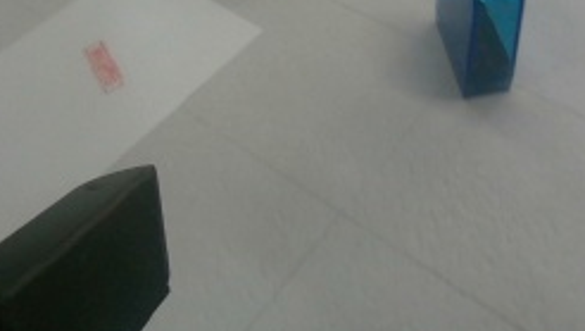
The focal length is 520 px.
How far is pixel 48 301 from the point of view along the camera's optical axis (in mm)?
66

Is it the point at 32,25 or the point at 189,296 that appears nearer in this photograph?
the point at 189,296

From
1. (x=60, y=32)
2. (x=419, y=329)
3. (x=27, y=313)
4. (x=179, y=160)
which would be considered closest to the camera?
(x=27, y=313)

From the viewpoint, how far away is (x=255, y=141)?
22.7 centimetres

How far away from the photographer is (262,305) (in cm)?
19.0

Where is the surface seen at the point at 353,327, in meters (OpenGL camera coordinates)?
(0.021, -0.056, -0.178)

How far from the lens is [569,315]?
0.533ft

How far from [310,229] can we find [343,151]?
0.04 meters

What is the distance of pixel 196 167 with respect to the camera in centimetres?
22.6

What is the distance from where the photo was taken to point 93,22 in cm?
28.7

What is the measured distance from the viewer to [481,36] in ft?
0.60

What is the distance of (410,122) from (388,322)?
0.274 ft

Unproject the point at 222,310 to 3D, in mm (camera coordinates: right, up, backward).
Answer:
(-24, -52, -192)

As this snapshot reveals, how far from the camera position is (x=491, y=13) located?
0.18 m

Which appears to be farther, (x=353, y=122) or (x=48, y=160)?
(x=48, y=160)

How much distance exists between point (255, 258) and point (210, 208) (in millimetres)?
30

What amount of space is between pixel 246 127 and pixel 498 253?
11.8 cm

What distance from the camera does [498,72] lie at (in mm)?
201

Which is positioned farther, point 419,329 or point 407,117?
point 407,117

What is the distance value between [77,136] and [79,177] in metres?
0.02

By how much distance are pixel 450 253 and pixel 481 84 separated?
74 millimetres

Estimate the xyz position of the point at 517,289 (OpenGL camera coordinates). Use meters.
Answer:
(0.078, -0.043, -0.170)

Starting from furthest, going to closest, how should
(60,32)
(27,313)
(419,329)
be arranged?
(60,32) > (419,329) > (27,313)
